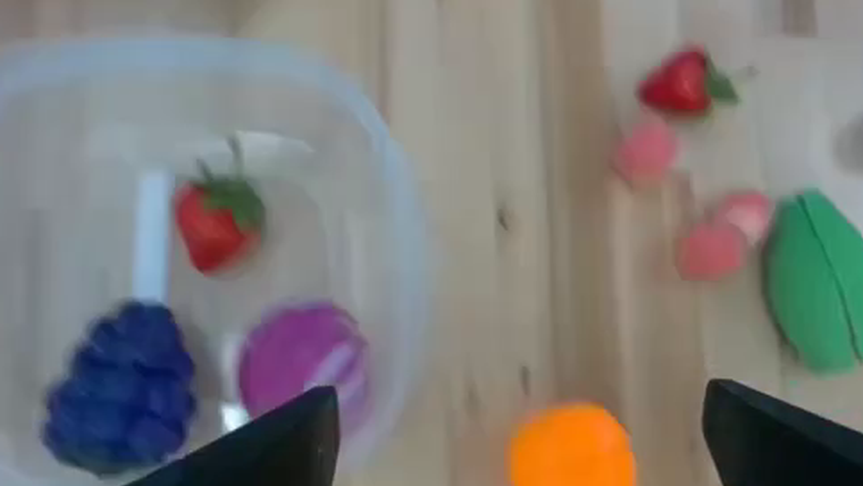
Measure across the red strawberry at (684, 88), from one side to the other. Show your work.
True size ≈ 3.1 cm
Edges: (664, 64), (704, 112)
Apparent size = √((704 − 664)² + (112 − 64)²) = 62 px
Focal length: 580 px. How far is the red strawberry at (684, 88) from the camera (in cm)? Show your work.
Distance = focal length × true size ÷ apparent size = 580 × 3.1 ÷ 62 = 29.0 cm
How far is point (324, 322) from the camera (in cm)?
21.1
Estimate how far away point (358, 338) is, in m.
0.215
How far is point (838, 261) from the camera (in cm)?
26.6
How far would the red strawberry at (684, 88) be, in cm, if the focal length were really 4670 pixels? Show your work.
Distance = focal length × true size ÷ apparent size = 4670 × 3.1 ÷ 62 = 233.5 cm
